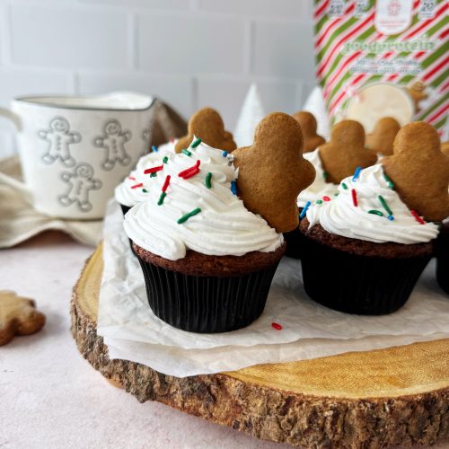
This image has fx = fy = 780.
true width of the white frosting swirl at [205, 224]:
6.5 cm
the cupcake at [208, 238] width (real):
7.2 cm
